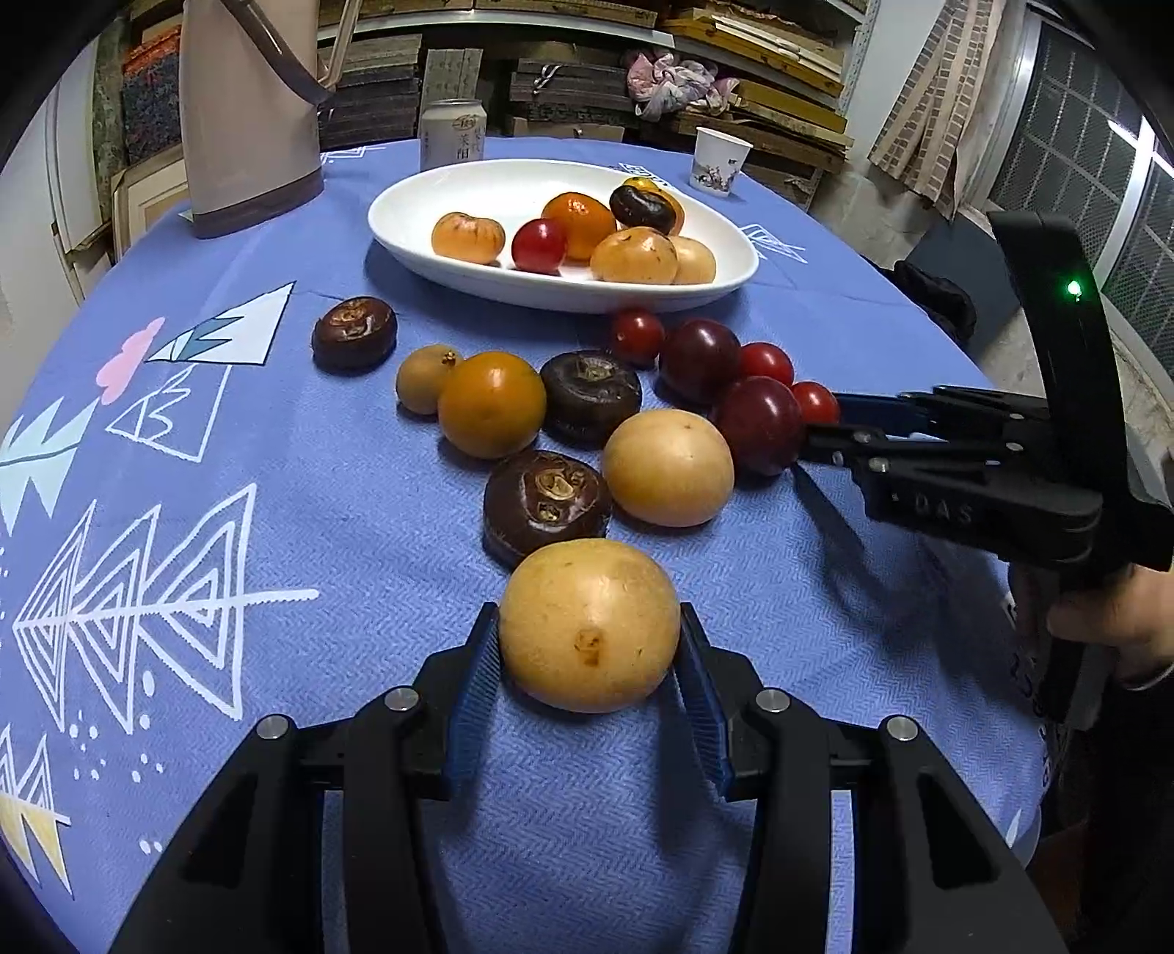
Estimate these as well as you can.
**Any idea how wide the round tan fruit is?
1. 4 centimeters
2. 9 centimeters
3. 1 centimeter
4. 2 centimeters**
1

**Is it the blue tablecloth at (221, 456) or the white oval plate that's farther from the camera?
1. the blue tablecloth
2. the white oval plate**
2

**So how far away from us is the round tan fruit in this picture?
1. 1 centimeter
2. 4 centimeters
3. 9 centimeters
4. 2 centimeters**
3

